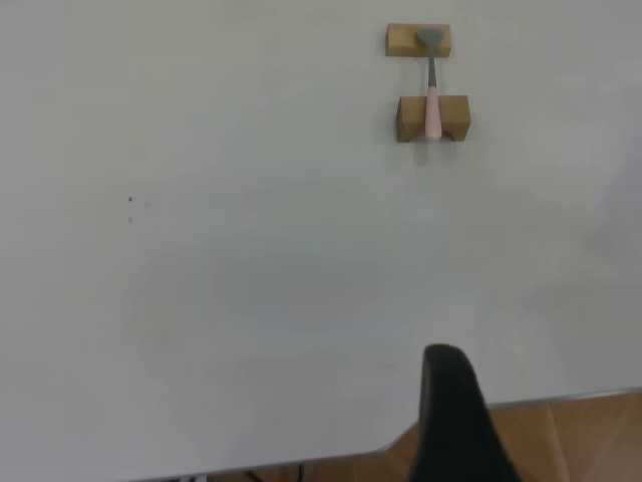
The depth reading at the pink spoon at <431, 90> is 565 millimeters.
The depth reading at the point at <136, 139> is 580 millimeters.
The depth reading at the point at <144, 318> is 505 millimeters.
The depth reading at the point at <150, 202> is 551 millimeters.
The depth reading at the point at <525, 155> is 571 millimeters.
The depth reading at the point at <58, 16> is 645 millimeters.
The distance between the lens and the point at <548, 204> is 549 millimeters.
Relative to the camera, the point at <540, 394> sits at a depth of 478 millimeters.
